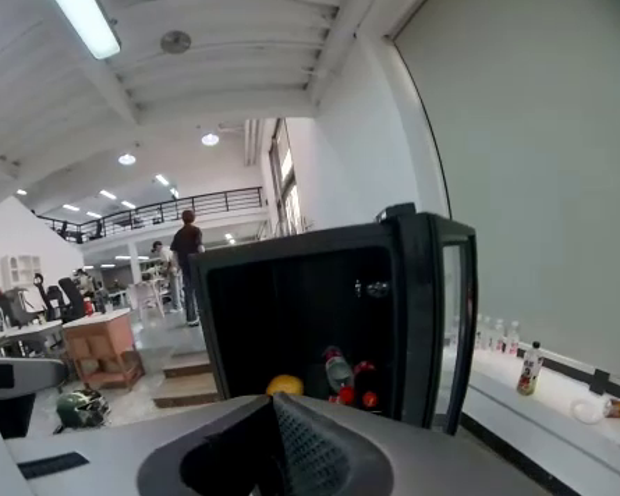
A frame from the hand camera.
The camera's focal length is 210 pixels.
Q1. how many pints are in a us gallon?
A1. 8 pints

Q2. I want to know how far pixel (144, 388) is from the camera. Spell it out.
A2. One hundred forty-three centimetres

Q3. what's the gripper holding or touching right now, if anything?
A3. nothing that i can see

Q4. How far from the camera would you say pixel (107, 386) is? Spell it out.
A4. One hundred twenty-eight centimetres

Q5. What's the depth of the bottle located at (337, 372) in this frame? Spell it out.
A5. Fifty centimetres

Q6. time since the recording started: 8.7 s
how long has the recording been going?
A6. 8.7 s

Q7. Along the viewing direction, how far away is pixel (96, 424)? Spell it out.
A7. Seventy-six centimetres

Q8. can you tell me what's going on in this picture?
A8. a gripper is in front of an open black box with a few items inside, in a big white room with people, desks and a railed upper level in the background.

